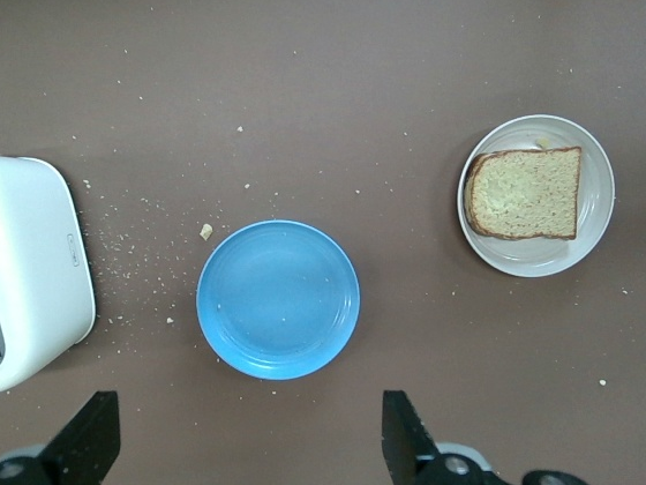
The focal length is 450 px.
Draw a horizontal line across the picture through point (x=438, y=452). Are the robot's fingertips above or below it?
Above

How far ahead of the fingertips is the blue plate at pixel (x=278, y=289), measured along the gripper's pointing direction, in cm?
39.2 centimeters

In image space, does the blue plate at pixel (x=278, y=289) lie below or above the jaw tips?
Above

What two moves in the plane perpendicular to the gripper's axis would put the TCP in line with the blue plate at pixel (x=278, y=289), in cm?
Right by 0.7 centimeters, down by 4.4 centimeters

